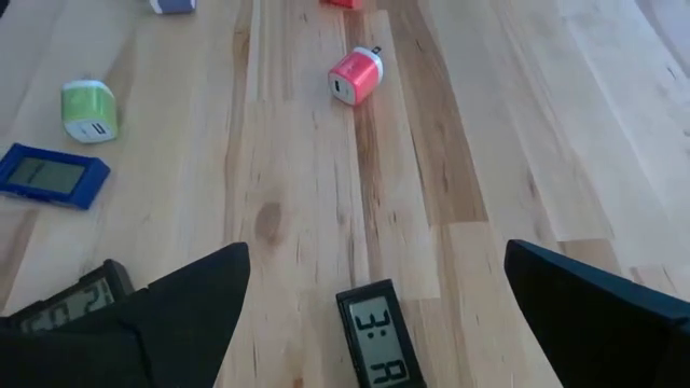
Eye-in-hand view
Can you tell me whether the blue display or the small black clock is closer to the gripper's fingertips?
Answer: the small black clock
Is the direct distance between the pink block at [354, 74] and the gripper's fingertips at most 40cm? True or false?
Answer: true
